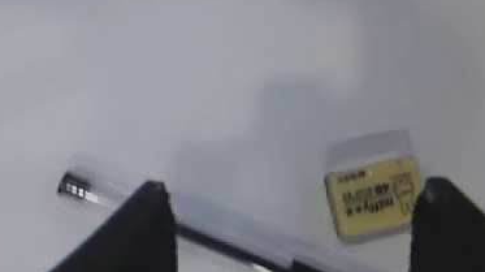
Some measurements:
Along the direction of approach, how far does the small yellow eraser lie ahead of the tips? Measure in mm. about 84 mm
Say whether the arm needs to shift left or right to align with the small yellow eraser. right
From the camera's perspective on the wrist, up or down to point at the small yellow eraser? down
